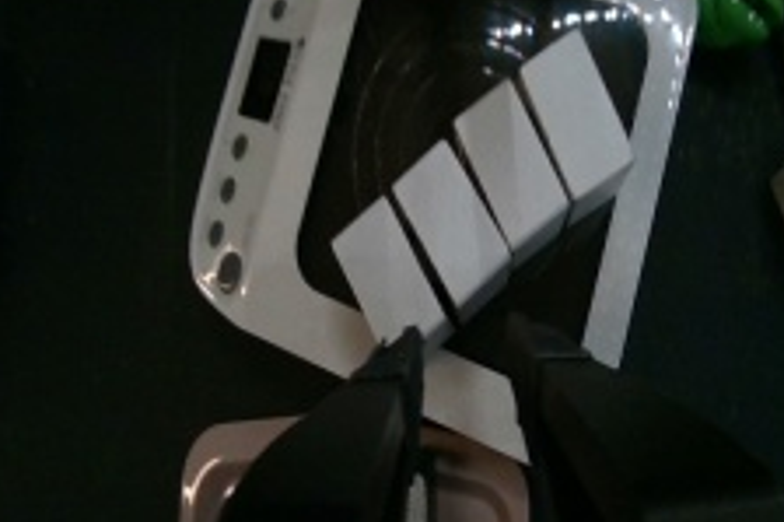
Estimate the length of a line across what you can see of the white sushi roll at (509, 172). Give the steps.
Physical span ~ 2.2 cm
Opposite edges: (481, 186), (548, 155)
Span in pixels = sqrt((548 - 481)**2 + (186 - 155)**2) = 74 px
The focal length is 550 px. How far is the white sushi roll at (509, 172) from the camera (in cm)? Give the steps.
Distance = focal length * physical span / span in pixels = 550 * 2.2 / 74 = 16.4 cm
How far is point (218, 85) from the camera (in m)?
0.255
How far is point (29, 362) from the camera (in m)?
0.252
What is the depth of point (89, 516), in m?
0.241
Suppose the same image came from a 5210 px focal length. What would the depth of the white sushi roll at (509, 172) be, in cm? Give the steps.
Distance = focal length * physical span / span in pixels = 5210 * 2.2 / 74 = 154.9 cm
